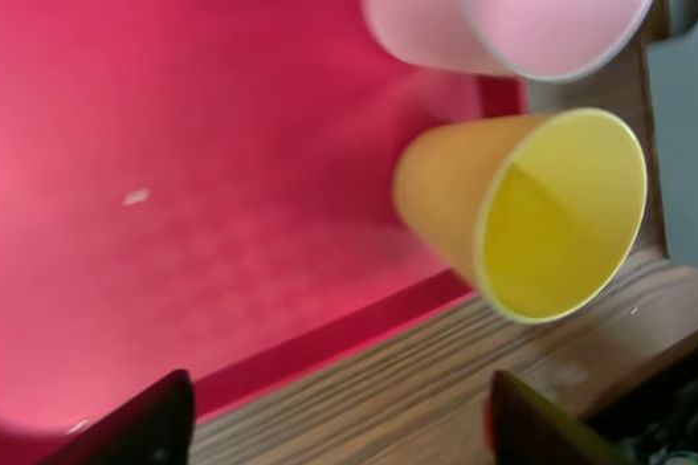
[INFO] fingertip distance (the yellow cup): 5.6 inches
